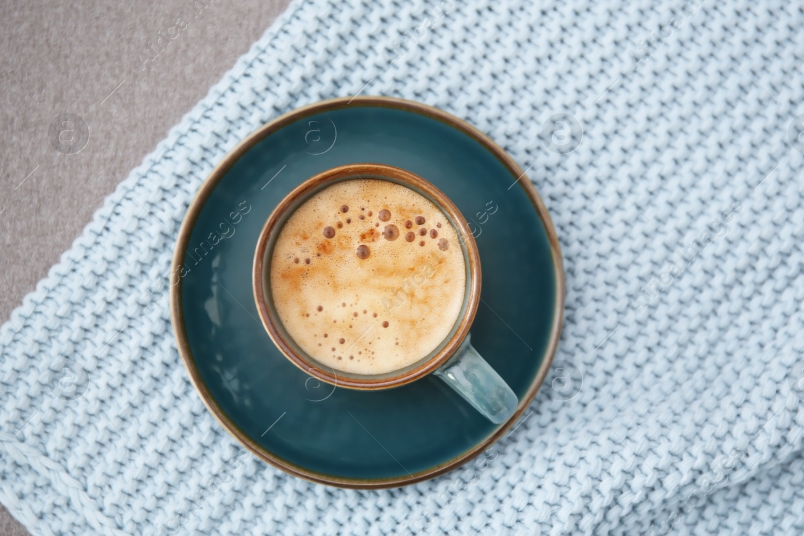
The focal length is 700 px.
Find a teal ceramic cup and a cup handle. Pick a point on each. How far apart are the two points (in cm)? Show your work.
Teal ceramic cup: at (444, 354), depth ≈ 24.1 cm
Cup handle: at (478, 383), depth ≈ 24.9 cm
Gap in the image plane ≈ 1.7 cm
Depth gap = 24.9 - 24.1 = 0.8 cm
Straight-line distance = √(gap in the image plane² + depth gap²) = √(1.7² + 0.8²) = 1.9 cm
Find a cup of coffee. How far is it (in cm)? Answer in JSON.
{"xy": [376, 285], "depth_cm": 25.1}
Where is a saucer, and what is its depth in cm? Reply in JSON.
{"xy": [322, 407], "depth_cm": 27.1}
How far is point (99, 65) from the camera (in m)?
0.35
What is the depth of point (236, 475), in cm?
28.4
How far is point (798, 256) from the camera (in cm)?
28.9
